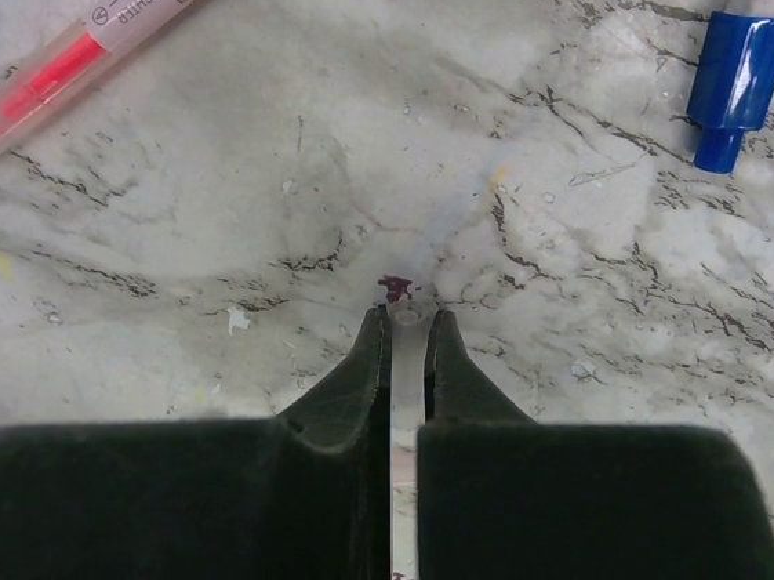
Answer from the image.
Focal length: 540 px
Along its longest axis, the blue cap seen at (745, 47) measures 3 cm.
